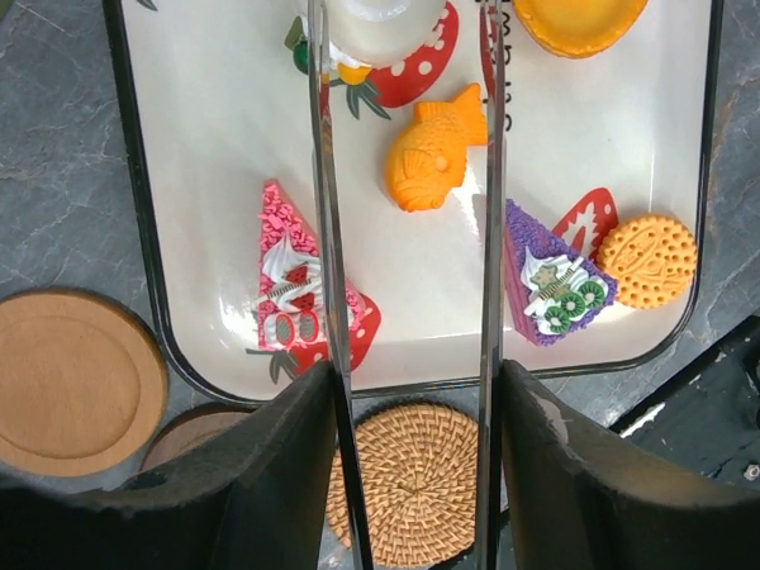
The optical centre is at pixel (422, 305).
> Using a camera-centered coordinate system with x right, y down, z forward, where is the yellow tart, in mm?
66, -120, 232
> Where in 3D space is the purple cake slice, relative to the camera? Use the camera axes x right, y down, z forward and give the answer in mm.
60, -8, 244
